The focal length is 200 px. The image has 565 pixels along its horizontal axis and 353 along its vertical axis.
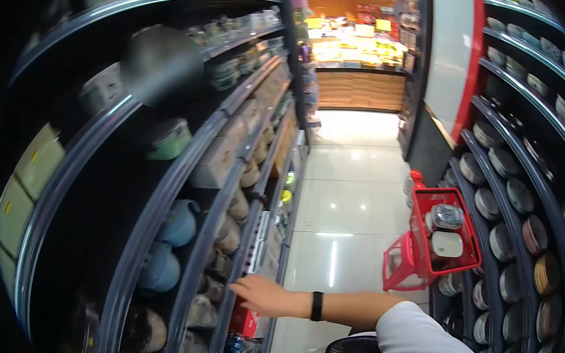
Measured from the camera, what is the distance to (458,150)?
102.4 cm

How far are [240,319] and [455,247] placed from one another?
1248 mm

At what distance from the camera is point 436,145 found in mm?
1331

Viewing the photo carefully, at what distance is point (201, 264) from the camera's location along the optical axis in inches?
23.12

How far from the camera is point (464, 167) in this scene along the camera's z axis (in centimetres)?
92.8

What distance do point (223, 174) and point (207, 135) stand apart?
190mm

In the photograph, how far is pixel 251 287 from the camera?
0.39 meters

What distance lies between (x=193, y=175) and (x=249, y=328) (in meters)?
0.92

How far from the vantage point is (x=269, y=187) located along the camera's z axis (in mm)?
1427

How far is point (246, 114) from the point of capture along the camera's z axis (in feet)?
3.25

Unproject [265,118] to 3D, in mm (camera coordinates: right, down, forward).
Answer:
(-105, -351, 1184)

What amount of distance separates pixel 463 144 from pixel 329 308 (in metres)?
1.39

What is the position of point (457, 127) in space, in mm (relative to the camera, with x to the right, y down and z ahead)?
(1198, -370, 981)

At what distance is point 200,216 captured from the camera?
683 millimetres

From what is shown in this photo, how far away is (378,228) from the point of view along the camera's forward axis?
5.805ft

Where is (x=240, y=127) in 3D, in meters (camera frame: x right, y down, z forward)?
(-0.205, -0.236, 0.936)

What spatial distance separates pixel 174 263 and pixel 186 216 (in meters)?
0.16

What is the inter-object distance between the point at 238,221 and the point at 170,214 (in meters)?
0.43
